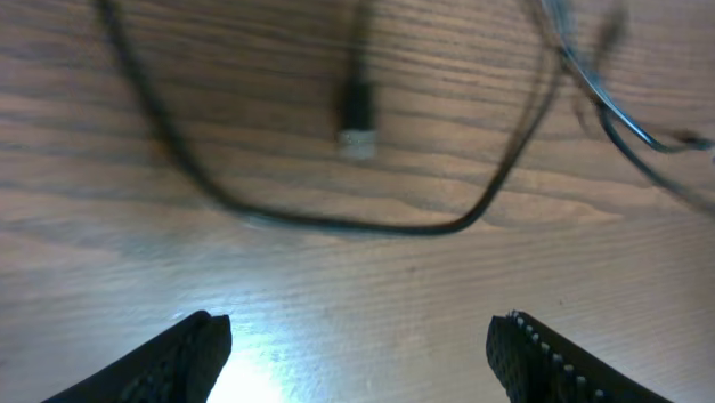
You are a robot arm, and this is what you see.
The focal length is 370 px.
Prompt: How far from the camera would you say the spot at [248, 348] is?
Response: around 0.163 meters

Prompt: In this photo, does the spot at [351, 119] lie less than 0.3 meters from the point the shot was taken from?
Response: yes

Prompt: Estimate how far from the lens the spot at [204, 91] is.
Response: around 0.151 meters

